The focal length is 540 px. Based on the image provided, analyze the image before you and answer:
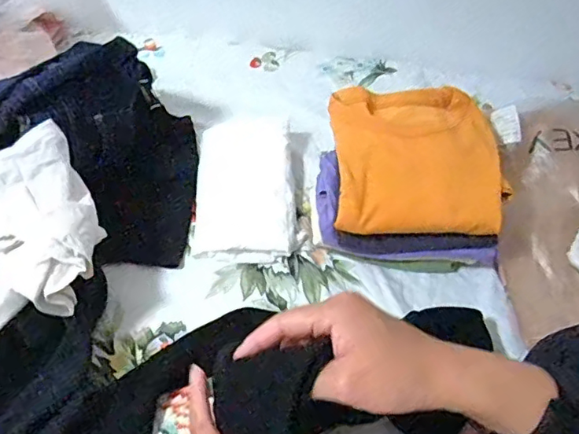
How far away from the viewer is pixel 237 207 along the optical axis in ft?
2.59

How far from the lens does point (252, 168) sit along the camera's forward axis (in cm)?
82.3

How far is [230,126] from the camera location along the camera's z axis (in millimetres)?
898

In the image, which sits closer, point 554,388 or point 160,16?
point 554,388

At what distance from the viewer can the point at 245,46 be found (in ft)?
3.45

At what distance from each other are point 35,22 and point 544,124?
91.9 cm

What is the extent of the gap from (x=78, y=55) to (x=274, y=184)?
0.32 meters

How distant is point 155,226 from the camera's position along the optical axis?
2.498 ft

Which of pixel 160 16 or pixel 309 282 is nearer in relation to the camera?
pixel 309 282

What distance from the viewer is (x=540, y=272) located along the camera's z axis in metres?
0.71

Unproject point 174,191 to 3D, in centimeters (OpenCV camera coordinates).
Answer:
(-17.0, -3.8, 79.6)

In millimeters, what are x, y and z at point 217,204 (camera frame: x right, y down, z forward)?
(-107, -18, 801)

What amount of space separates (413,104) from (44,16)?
29.19 inches

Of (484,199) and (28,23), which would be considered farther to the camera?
(28,23)

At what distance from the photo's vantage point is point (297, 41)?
104.6 cm

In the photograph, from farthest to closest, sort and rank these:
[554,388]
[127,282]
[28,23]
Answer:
1. [28,23]
2. [127,282]
3. [554,388]

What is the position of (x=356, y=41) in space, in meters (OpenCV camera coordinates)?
(0.127, -0.332, 1.018)

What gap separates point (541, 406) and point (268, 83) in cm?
80.3

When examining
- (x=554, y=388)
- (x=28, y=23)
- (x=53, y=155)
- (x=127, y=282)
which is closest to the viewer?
(x=554, y=388)

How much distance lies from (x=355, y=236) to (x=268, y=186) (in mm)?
168

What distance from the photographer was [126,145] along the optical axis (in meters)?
0.77

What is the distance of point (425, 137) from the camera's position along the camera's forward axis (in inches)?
28.72

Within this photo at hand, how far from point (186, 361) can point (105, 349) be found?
0.10 metres
